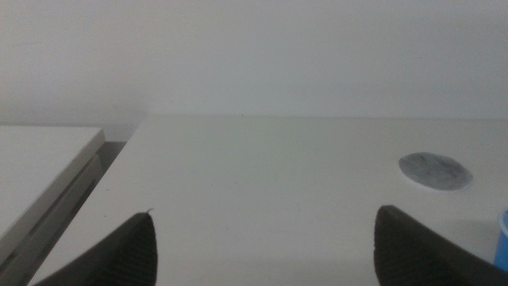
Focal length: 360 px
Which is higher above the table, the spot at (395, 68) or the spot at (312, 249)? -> the spot at (395, 68)
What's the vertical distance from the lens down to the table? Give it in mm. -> 260 mm
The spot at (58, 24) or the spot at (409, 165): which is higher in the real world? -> the spot at (58, 24)
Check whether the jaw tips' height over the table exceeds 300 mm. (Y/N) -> N
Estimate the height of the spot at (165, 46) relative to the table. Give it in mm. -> 119 mm
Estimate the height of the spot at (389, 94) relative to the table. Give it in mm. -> 37 mm
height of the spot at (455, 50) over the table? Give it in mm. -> 113 mm
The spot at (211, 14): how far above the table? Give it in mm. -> 169 mm
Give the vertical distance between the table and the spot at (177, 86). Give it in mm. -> 50 mm
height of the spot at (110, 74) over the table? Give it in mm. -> 70 mm
